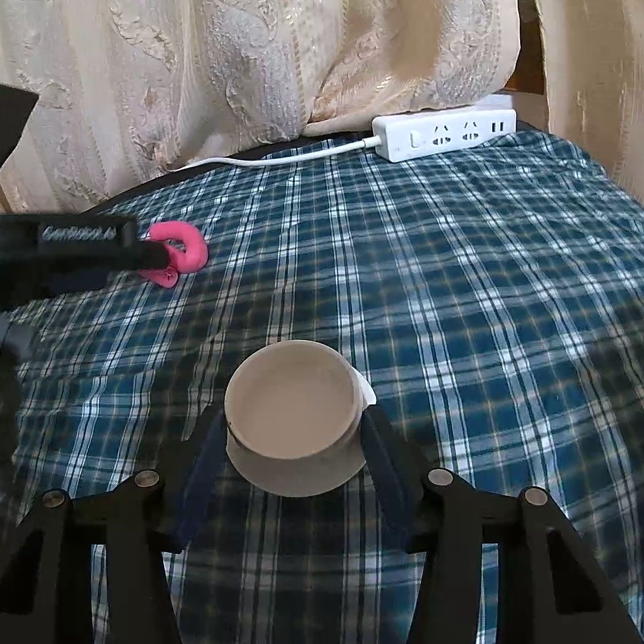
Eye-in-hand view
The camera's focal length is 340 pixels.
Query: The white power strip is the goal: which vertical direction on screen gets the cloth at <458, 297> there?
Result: up
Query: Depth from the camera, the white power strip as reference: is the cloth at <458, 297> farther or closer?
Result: closer
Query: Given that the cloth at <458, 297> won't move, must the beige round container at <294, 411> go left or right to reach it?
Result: right
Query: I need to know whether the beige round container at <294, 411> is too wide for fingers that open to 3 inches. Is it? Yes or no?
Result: No
